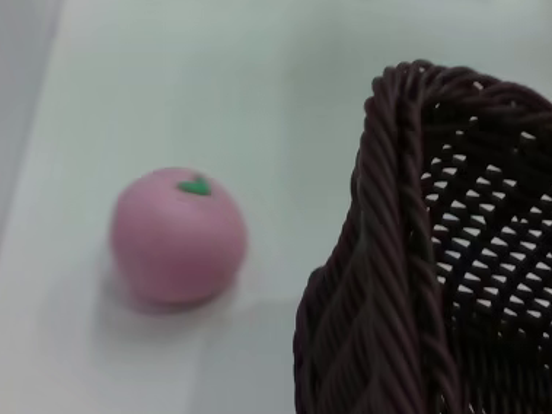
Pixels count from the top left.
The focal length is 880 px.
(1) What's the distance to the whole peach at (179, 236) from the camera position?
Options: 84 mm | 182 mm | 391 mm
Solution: 391 mm
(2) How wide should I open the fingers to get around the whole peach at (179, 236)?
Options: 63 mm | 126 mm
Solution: 63 mm
